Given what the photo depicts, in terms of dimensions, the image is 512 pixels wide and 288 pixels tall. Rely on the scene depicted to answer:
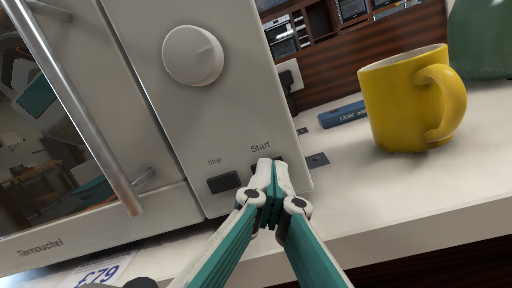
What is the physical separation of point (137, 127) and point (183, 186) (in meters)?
0.068

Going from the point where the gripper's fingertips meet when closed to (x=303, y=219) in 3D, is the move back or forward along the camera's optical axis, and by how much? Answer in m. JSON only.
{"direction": "back", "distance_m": 0.060}

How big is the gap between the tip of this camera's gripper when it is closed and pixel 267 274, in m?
0.078

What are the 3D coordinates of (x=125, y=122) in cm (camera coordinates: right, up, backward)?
(-11.6, 1.9, -19.3)

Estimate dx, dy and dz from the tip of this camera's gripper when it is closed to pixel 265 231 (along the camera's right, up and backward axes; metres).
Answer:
(-0.003, -0.050, -0.026)

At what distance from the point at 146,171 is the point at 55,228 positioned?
140mm

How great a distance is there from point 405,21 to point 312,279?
684 millimetres

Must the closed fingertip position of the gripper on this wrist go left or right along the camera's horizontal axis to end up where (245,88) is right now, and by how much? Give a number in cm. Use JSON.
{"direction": "left", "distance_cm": 2.0}

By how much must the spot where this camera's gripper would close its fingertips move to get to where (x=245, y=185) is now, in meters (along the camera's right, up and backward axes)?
(-0.021, -0.010, -0.034)

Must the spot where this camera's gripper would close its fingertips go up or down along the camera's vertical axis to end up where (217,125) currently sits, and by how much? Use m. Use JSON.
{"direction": "up", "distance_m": 0.045}

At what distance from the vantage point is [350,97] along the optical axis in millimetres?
582

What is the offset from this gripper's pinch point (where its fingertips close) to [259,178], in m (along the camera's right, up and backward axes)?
(-0.009, 0.006, 0.026)

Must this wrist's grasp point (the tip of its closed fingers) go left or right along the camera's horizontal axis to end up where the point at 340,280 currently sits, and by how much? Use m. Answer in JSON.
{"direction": "right", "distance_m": 0.019}

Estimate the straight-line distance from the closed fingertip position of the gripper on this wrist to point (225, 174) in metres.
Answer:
0.048

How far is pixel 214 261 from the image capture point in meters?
0.076

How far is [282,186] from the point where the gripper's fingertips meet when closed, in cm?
3.3

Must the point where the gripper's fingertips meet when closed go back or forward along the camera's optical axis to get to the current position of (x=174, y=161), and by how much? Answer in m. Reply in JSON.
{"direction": "forward", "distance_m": 0.033}

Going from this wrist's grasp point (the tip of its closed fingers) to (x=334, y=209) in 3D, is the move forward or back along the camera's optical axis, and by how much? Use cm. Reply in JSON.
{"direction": "forward", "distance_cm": 2.1}

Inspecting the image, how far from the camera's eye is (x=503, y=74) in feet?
1.020

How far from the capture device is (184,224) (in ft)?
0.726
